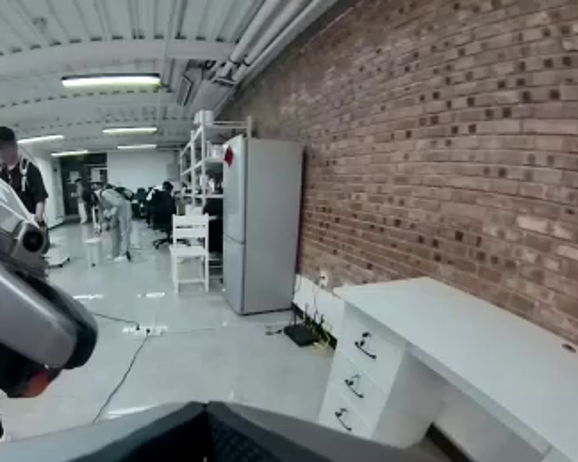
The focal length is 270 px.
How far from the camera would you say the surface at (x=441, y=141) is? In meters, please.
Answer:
1.33 metres
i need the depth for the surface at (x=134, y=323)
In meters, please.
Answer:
1.94 metres
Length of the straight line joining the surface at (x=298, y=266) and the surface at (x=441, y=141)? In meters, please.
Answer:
1.66 metres
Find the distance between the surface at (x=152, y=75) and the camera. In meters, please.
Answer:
2.85 metres
